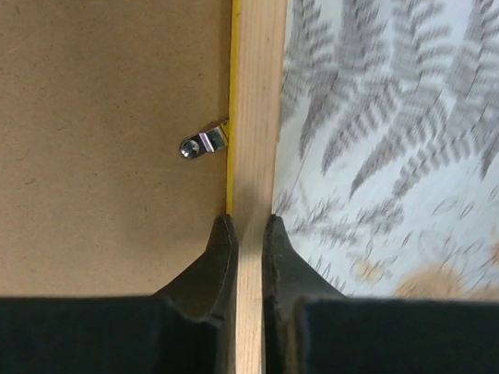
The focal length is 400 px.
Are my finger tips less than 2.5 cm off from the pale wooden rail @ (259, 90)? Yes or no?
No.

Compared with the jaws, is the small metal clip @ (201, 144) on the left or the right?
Left.

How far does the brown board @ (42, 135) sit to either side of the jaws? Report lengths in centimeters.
7 cm left.

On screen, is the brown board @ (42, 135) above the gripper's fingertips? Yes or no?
Yes.

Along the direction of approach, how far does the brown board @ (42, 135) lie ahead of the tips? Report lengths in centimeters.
~1 cm.

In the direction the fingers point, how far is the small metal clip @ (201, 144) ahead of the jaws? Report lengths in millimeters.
~16 mm.

